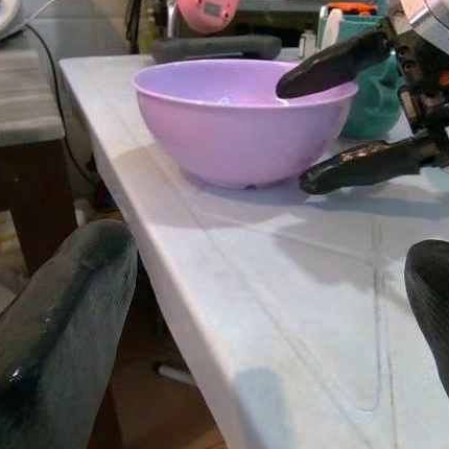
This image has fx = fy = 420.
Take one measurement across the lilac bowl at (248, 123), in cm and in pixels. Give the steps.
Actual size: about 12.1 cm
Endpoints: (146, 123), (344, 123)
Apparent size = 344 - 146 = 198 px
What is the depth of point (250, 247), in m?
0.229
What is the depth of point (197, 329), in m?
0.185
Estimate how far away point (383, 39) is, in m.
0.254
